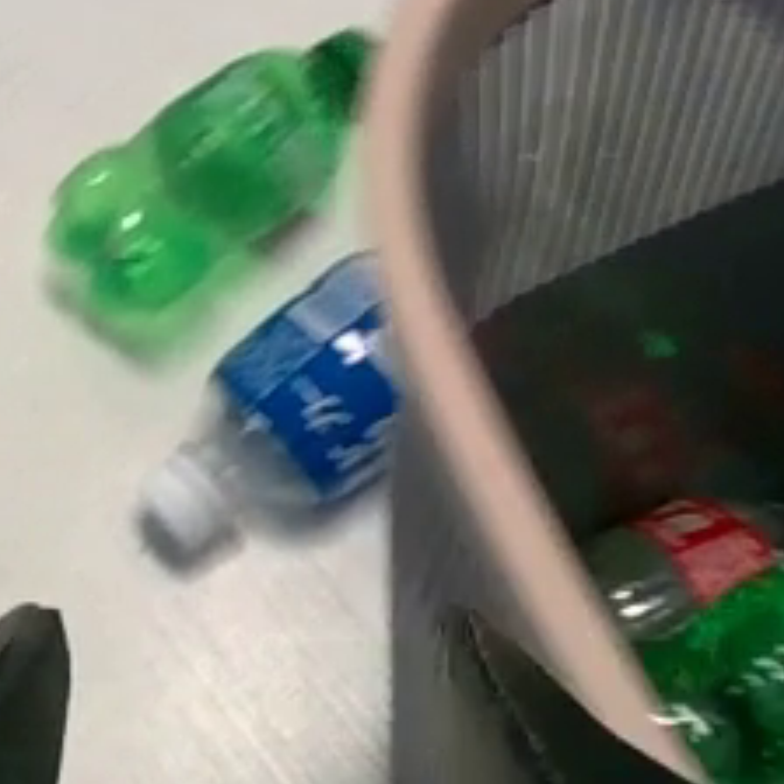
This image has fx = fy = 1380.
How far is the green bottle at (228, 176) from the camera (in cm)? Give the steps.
Actual size ≈ 6.2 cm
Edges: (165, 108), (279, 232)
Size in pixels = √((279 − 165)² + (232 − 108)²) = 168 px
Depth = focal length × actual size ÷ size in pixels = 1380 × 6.2 ÷ 168 = 50.9 cm
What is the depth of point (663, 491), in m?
0.435
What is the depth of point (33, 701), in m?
0.129
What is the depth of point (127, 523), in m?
0.490
